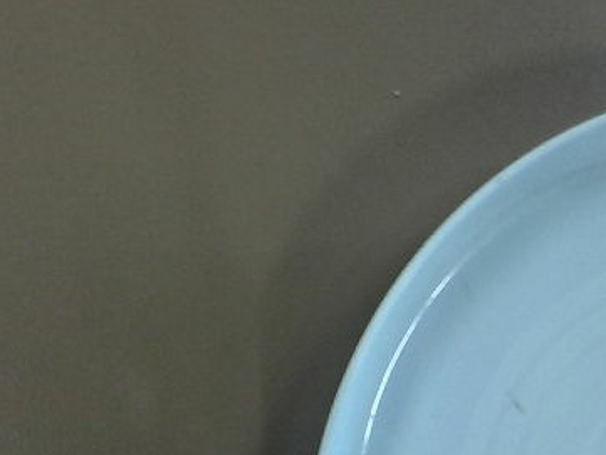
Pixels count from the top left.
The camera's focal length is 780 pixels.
Operator: How far away does the spot at (373, 200) sit from the point where this was shot?
Robot: Roughly 7 inches.
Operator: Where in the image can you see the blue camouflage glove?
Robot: I'd need a view that shows the blue camouflage glove, and this one doesn't.
Operator: Estimate depth: the spot at (104, 150).
Robot: 6 inches or so.
